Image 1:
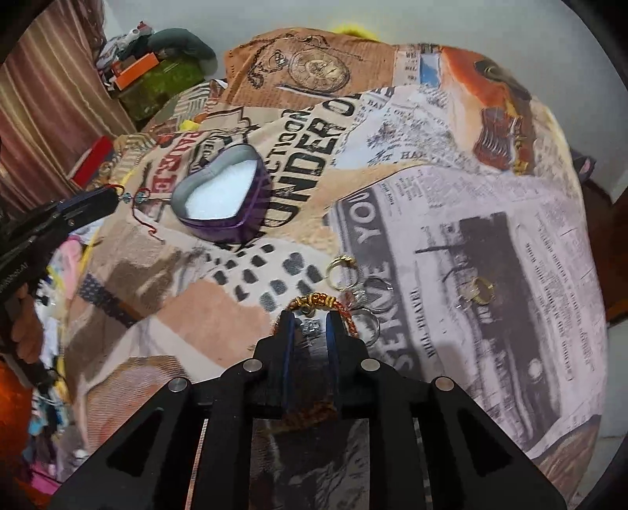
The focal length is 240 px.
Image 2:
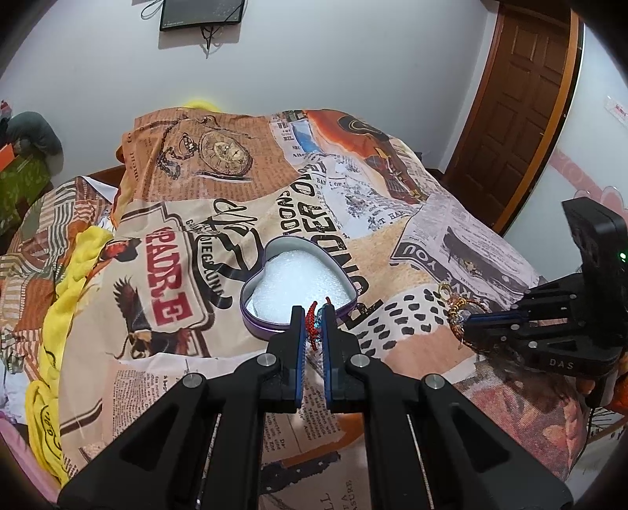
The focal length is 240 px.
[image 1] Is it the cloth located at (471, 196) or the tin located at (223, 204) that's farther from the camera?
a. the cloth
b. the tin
b
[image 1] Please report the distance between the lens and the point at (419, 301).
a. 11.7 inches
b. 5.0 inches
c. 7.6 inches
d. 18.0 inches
b
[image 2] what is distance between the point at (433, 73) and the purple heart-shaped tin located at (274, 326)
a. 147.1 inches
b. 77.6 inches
b
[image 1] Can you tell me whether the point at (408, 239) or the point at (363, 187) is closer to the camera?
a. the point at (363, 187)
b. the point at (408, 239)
b
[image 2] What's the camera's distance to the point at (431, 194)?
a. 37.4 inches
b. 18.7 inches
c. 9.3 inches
b
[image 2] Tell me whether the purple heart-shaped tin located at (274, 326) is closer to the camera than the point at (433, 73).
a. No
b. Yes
b
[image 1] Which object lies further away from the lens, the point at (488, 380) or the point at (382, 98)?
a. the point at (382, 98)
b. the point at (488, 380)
a
